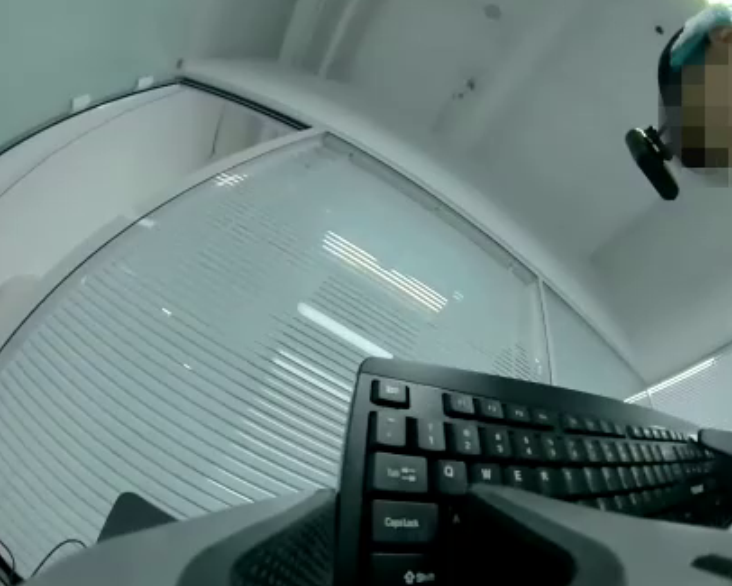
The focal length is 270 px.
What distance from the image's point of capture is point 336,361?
1.715 ft

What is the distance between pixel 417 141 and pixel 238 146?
164.9 cm

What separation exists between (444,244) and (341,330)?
26.04 inches

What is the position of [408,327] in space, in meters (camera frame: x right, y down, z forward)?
(0.105, 0.084, 0.669)

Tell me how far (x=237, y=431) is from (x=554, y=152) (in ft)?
8.376

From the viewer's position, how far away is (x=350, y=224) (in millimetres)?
860

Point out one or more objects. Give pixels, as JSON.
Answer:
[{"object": "keyboard", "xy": [541, 458]}]

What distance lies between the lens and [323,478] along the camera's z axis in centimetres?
36.2

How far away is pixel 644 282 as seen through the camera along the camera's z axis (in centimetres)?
156.8

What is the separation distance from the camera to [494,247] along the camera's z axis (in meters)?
1.227

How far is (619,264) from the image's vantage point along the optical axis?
1.847m

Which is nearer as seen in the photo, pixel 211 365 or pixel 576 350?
pixel 211 365

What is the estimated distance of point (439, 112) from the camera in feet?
6.485

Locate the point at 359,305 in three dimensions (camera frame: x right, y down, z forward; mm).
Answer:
(-15, 29, 648)

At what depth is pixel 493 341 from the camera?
78.7 cm

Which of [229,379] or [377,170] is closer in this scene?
[229,379]

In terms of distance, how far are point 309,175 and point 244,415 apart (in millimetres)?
828

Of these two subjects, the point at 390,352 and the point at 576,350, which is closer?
the point at 390,352
